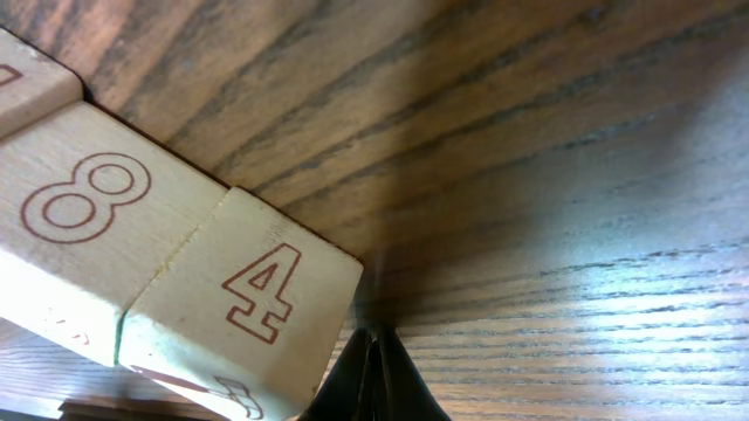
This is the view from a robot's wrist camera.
From the wrist cam's viewpoint, getting the tool on the pale-wood block at 40,87 means going up.
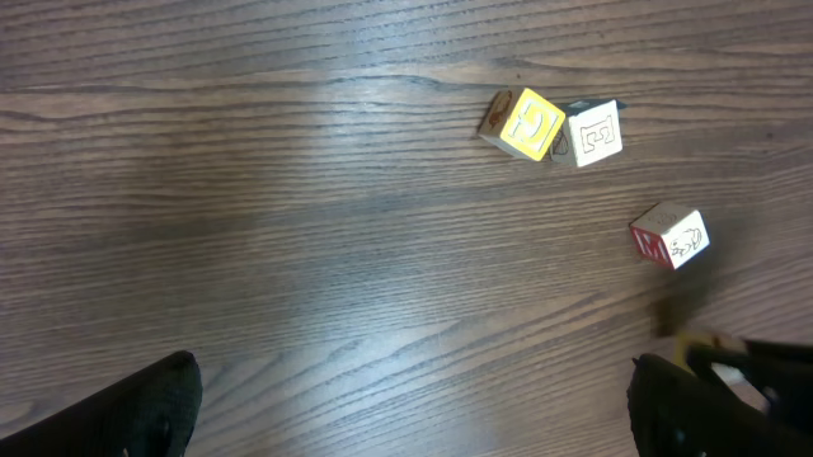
From the wrist cam's viewpoint, getting the tool on the printed pale block at 588,139 means going up.
